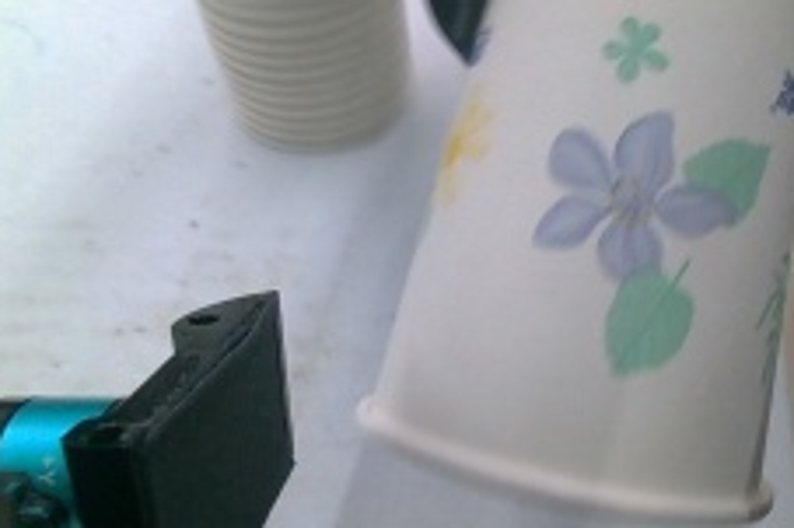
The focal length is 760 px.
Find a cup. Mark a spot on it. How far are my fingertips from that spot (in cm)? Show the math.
Where the fingertips would meet: at (558, 381), depth ≈ 11.4 cm
Cup: at (578, 372), depth ≈ 9.9 cm
Forward = object depth - fingertip depth = 9.9 - 11.4 = -1.5 cm
Right of the fingertips ≈ 0.2 cm
Down from the fingertips ≈ -0.2 cm
Total distance = √(forward² + right² + down²) = √((-1.5)² + 0.2² + (-0.2)²) = 1.5 cm
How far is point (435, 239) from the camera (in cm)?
11.3
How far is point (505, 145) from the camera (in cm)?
10.6
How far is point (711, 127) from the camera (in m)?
0.102
